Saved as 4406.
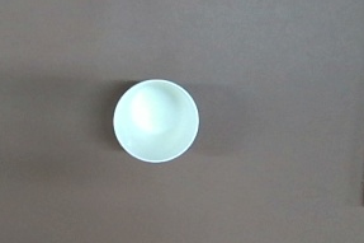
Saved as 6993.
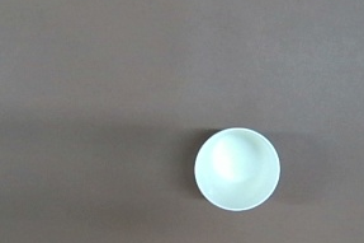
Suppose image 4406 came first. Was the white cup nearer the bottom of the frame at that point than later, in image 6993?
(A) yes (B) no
B
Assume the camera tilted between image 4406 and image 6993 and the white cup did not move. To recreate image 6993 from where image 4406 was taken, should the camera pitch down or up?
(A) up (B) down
A
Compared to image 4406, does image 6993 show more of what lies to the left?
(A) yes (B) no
A
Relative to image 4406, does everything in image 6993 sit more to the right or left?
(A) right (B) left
A
